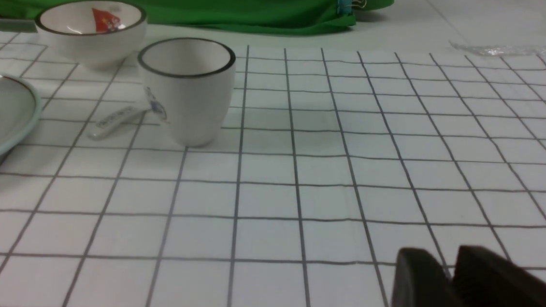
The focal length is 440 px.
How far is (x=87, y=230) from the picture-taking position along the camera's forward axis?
0.31 metres

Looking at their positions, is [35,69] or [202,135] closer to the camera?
[202,135]

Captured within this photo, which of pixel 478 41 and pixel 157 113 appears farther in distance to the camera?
pixel 478 41

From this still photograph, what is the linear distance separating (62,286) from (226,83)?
0.618ft

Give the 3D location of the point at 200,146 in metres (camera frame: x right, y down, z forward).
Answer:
(-0.066, -0.006, 0.399)

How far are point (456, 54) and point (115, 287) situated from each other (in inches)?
21.08

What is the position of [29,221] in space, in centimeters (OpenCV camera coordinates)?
(-17.3, 4.9, 31.6)

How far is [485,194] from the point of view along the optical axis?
367 mm

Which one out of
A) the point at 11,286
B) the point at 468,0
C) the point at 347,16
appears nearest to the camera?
the point at 11,286

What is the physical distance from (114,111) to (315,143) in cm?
20.1

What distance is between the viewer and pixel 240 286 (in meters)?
0.28

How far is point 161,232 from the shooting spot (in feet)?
1.03

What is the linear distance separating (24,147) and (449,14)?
676mm

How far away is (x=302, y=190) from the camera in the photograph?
359 millimetres

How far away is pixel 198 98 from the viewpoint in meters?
0.35

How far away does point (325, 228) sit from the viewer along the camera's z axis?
1.068ft

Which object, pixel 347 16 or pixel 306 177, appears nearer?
pixel 306 177

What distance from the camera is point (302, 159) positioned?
0.39m

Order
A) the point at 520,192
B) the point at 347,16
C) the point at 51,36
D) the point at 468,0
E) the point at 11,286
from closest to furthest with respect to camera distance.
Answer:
the point at 11,286 < the point at 520,192 < the point at 51,36 < the point at 347,16 < the point at 468,0

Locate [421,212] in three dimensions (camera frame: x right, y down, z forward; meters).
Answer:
(0.118, 0.047, 0.345)

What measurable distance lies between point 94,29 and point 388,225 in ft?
1.35

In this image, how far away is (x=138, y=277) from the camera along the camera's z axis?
282 mm

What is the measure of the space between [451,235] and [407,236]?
34mm
